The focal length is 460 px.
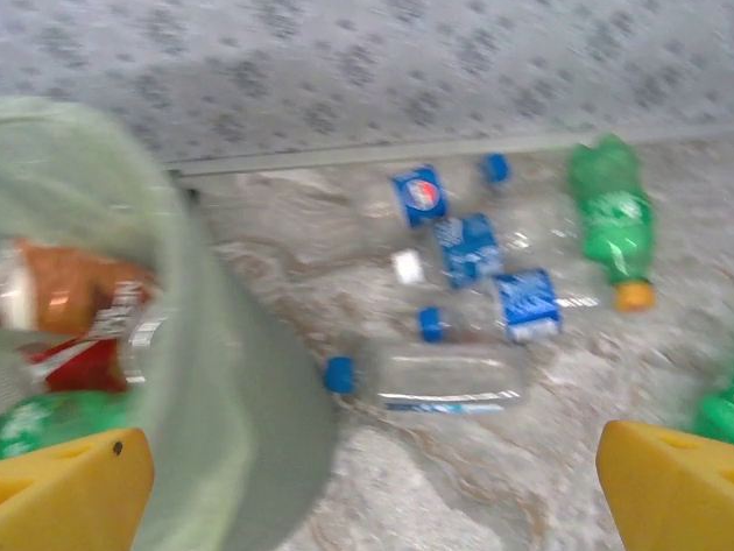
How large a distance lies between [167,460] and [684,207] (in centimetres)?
47.6

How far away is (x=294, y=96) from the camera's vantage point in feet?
1.61

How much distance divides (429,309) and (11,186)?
0.30 m

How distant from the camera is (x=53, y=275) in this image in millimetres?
270

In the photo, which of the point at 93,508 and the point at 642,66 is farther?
the point at 642,66

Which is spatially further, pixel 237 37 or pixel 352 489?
pixel 237 37

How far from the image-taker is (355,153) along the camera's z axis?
1.794 ft

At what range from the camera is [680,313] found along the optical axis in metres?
0.39

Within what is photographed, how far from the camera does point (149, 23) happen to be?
42.3 cm

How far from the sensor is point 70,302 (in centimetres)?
27.8

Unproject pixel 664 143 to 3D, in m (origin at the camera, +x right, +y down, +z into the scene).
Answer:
(0.303, -0.134, 0.457)

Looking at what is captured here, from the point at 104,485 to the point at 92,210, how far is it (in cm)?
23.9

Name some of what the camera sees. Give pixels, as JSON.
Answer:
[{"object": "clear bottles", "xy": [450, 380]}]

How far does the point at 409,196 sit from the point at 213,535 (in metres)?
0.33

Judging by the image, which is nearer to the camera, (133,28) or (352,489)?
(352,489)

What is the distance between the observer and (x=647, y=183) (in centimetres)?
44.2

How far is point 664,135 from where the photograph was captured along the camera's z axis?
0.47 meters

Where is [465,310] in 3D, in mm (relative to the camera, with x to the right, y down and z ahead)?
(83, 29, 384)
